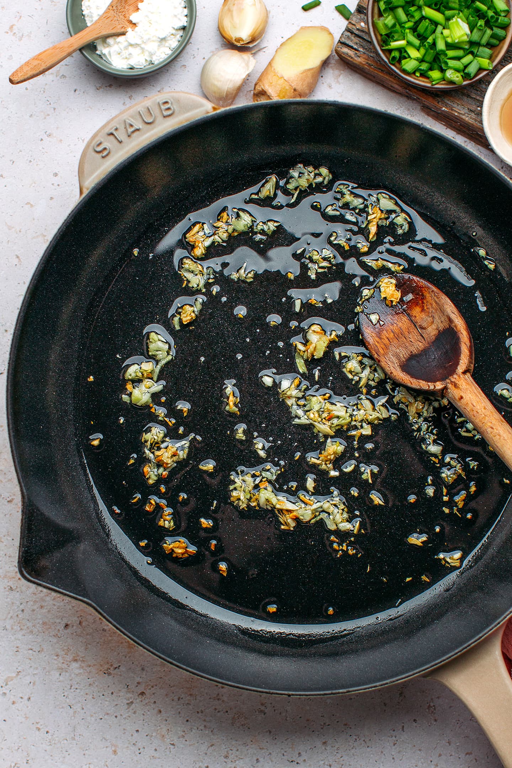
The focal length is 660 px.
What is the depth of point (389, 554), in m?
0.363
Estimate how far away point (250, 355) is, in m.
0.365
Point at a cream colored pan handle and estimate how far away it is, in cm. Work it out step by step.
Position in the image: (137, 132)
Opposite edges: (78, 169), (201, 97)
Size in pixels = sqrt((201 - 78)^2 + (169 - 97)^2) = 143 px
Real size ≈ 7.5 cm
Distance = focal length * real size / size in pixels = 660 * 7.5 / 143 = 34.6 cm
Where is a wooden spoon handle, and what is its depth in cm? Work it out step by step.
Position in the image: (63, 50)
Opposite edges: (9, 80), (118, 24)
Size in pixels = sqrt((118 - 9)^2 + (80 - 24)^2) = 123 px
Real size ≈ 6.7 cm
Distance = focal length * real size / size in pixels = 660 * 6.7 / 123 = 36.0 cm
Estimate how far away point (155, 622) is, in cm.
35.9
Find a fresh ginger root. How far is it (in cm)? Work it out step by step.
Position in the image: (295, 65)
Opposite edges: (261, 101), (328, 29)
Size in pixels = sqrt((328 - 261)^2 + (101 - 29)^2) = 98 px
Real size ≈ 5.5 cm
Distance = focal length * real size / size in pixels = 660 * 5.5 / 98 = 37.0 cm
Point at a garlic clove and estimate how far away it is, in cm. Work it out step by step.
Position in the image: (225, 75)
Opposite edges: (209, 100), (241, 51)
Size in pixels = sqrt((241 - 209)^2 + (100 - 51)^2) = 59 px
Real size ≈ 3.2 cm
Distance = focal length * real size / size in pixels = 660 * 3.2 / 59 = 35.8 cm
